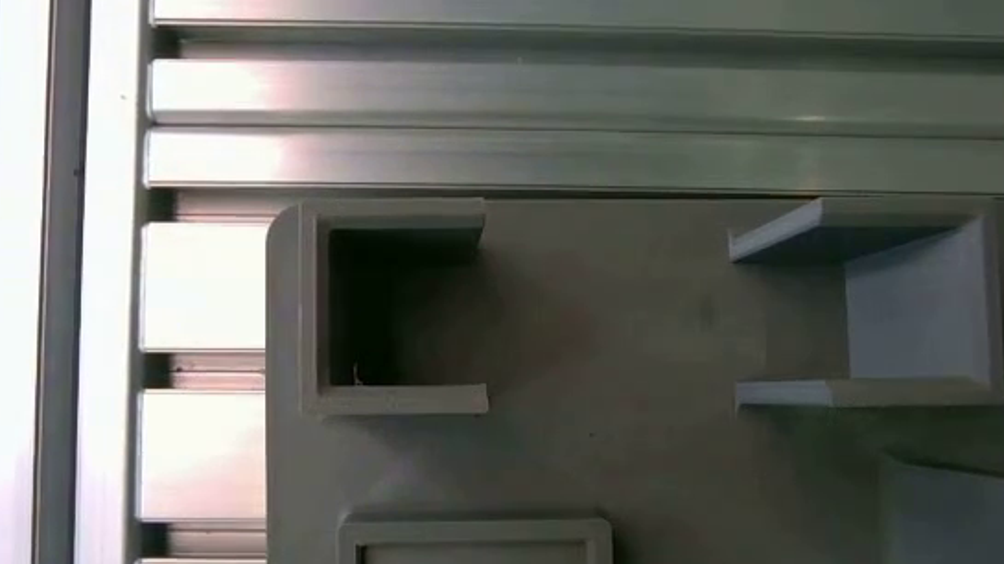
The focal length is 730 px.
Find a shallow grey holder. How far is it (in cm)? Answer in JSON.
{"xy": [918, 264], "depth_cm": 14.5}
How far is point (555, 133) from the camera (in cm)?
17.7
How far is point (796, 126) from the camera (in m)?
0.179
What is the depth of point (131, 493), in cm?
17.2
